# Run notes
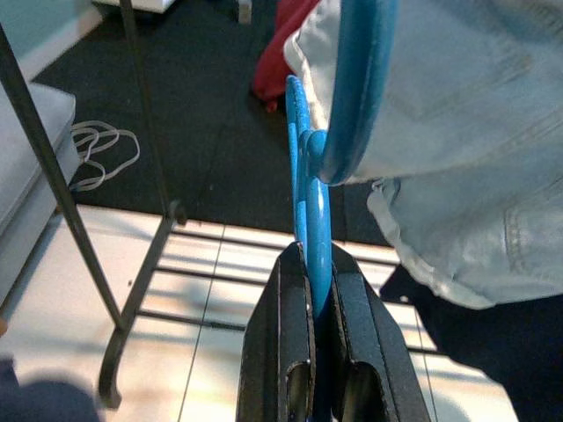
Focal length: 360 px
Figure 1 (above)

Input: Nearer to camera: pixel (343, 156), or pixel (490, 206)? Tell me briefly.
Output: That's pixel (343, 156).
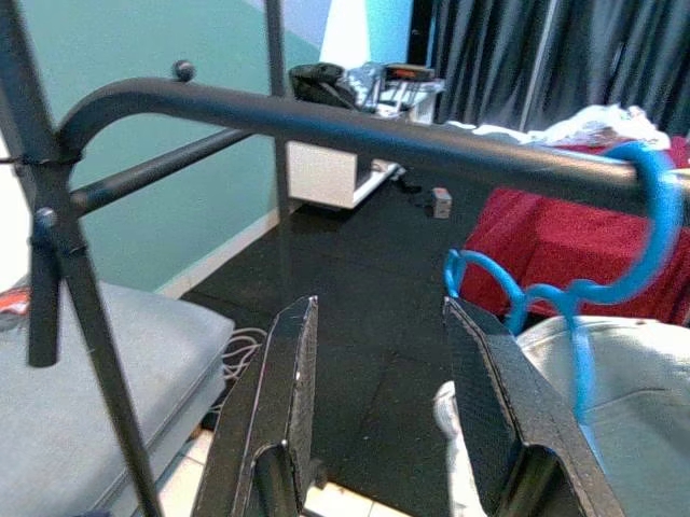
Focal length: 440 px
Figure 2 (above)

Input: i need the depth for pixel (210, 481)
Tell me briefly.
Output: Pixel (210, 481) sits about 0.06 m away.
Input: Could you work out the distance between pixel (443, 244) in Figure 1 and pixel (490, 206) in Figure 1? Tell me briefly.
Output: They're about 0.06 m apart.
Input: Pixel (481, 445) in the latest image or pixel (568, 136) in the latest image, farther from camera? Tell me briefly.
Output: The farther one is pixel (568, 136) in the latest image.
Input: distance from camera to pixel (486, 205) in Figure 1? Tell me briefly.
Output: That's 0.30 m.
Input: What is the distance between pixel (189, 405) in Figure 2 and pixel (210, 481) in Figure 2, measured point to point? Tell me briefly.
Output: I'd say 0.88 m.
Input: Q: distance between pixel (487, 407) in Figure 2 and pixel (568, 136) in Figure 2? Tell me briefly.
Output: Roughly 1.80 m.
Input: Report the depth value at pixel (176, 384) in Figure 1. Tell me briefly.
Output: Maybe 0.75 m.
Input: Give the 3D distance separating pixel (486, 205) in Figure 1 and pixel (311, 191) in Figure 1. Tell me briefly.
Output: Around 0.27 m, point to point.
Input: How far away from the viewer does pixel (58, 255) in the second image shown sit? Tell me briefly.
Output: About 0.26 m.
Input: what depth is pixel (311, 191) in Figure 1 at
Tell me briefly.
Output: Its depth is about 0.09 m.
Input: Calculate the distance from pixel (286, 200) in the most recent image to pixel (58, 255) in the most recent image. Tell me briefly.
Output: They're about 0.37 m apart.
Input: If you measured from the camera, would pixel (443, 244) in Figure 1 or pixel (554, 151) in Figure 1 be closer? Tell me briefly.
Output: Pixel (554, 151) in Figure 1 is nearer.
